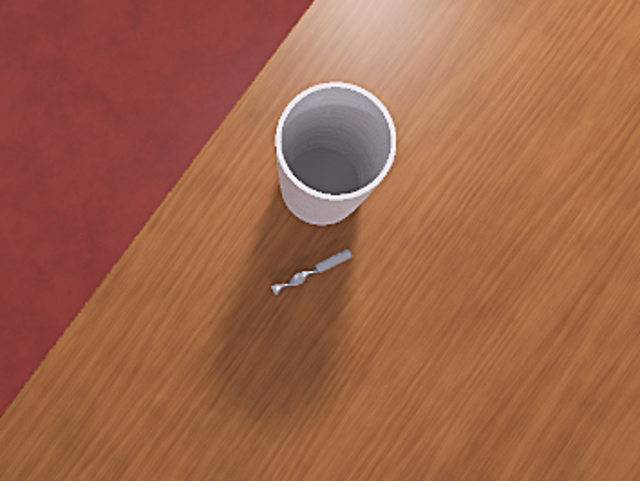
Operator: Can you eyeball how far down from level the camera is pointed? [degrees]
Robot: 81
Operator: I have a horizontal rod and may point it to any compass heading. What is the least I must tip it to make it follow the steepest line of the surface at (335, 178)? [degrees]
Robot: 0
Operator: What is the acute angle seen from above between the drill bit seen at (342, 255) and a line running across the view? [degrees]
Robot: 27
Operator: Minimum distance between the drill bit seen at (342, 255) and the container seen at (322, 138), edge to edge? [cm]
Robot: 2.8
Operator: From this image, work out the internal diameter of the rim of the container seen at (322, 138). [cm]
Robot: 8.8
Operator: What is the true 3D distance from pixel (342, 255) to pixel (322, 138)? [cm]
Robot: 11.6
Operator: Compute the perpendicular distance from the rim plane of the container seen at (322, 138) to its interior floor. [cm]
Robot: 16.4
